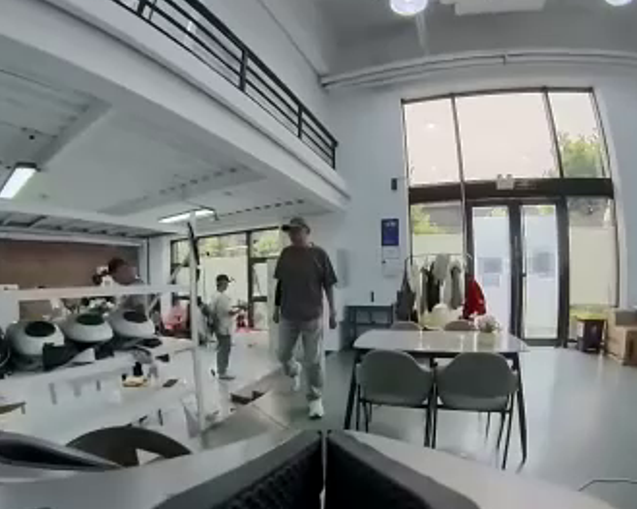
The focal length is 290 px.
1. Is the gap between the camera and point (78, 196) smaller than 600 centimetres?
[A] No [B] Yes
[B]
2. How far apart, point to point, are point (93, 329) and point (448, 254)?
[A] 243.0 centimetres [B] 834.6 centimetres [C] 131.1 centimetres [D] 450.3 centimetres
[D]
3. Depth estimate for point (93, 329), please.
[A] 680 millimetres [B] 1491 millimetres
[B]
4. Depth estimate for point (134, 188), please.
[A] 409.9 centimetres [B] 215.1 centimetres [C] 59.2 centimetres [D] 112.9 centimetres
[A]
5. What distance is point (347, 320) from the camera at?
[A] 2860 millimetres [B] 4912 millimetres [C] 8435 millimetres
[B]
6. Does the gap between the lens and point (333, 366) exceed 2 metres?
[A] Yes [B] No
[A]
